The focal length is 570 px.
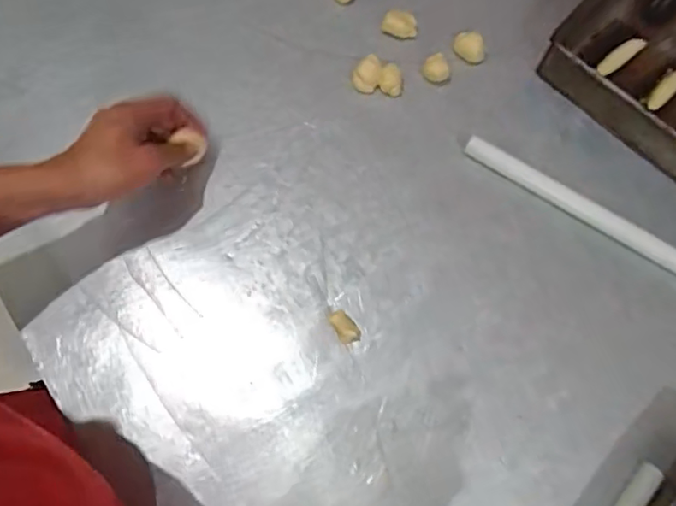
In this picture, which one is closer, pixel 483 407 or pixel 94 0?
pixel 483 407

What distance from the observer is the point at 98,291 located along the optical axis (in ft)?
1.86

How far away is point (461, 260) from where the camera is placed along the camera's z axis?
0.58 metres

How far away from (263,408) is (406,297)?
17.5 centimetres

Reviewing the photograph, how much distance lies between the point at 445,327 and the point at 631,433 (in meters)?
0.19

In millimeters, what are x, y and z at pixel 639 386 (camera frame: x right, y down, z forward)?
(287, 128, 545)

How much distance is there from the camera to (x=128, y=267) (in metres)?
0.57

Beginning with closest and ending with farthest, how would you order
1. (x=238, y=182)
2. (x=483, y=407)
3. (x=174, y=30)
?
1. (x=483, y=407)
2. (x=238, y=182)
3. (x=174, y=30)

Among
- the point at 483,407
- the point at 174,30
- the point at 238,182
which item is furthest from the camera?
the point at 174,30

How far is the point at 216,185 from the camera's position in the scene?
0.60 metres

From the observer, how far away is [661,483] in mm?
503

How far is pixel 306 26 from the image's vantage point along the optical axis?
26.22 inches

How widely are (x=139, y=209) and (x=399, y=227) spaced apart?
269mm

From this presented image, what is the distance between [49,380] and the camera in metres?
0.54

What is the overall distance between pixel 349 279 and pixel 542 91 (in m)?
0.30

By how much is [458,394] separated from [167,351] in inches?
11.22

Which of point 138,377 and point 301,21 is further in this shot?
point 301,21

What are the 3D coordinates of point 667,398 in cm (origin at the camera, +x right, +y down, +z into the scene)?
(31.2, 13.8, 54.3)

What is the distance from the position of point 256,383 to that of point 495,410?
0.23 meters

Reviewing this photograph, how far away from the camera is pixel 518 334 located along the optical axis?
559 millimetres

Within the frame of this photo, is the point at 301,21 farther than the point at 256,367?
Yes

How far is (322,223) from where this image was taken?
0.60 metres

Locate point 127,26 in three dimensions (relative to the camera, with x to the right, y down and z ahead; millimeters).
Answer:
(-245, -265, 669)
